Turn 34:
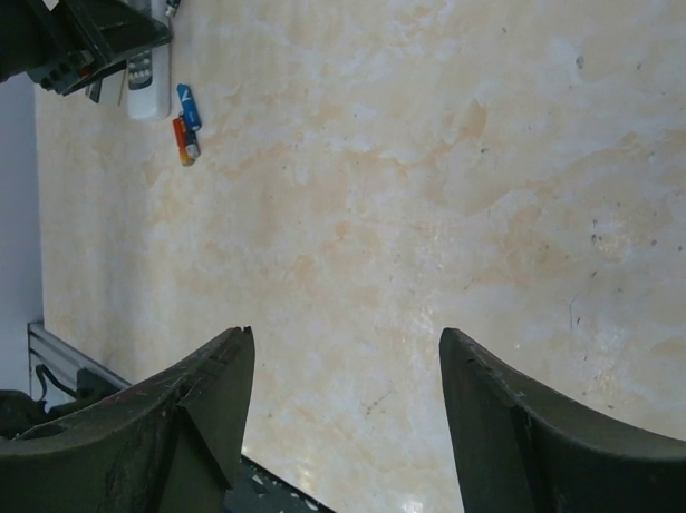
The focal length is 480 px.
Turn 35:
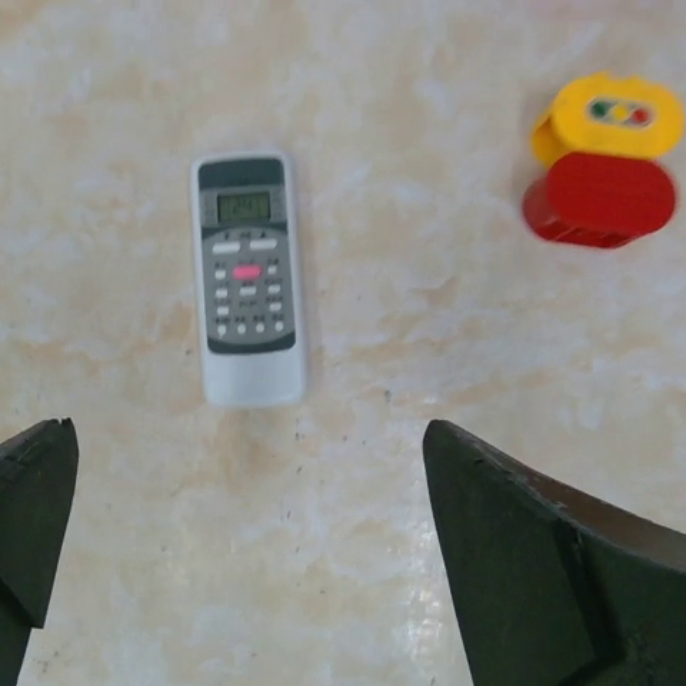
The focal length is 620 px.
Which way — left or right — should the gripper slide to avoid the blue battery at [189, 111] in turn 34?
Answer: Right.
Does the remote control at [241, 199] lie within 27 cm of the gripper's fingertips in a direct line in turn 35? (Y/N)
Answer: Y.
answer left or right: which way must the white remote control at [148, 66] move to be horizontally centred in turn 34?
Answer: Right.
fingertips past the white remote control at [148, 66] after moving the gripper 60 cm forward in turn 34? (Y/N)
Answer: Y.
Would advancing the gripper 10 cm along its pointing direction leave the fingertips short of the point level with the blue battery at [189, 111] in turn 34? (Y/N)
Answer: Y.
